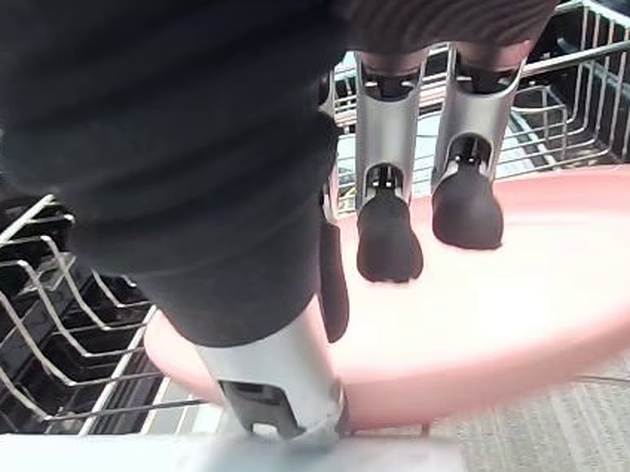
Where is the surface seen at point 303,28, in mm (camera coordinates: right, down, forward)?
(-1, -23, 54)

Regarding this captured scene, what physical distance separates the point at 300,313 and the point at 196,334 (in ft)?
0.061

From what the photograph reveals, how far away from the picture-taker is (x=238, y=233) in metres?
0.057

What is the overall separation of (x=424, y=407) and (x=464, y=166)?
0.278 ft

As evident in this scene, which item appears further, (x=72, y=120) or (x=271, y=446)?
(x=271, y=446)

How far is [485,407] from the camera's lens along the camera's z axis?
109 mm

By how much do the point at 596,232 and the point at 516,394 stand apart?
0.123 m

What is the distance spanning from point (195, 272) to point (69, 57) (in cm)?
3.2

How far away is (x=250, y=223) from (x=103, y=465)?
0.091 meters

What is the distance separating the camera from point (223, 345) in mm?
77

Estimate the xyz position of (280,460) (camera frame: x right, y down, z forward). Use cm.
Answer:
(-0.8, 5.1, 9.7)

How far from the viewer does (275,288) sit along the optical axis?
2.82 inches

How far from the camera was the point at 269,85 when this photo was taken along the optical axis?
0.167 feet

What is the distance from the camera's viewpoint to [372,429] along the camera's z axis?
0.113 m

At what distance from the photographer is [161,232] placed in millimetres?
53

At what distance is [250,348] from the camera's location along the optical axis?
0.256 feet

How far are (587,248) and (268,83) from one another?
0.607 ft

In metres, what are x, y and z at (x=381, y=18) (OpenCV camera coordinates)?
(0.012, -0.041, 0.091)

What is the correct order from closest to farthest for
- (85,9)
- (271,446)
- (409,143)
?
(85,9) < (271,446) < (409,143)

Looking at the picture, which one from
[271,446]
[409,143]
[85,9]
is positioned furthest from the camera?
[409,143]

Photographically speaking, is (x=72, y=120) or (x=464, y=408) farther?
(x=464, y=408)

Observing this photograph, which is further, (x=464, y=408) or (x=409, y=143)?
(x=409, y=143)

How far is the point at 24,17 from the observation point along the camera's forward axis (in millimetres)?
36
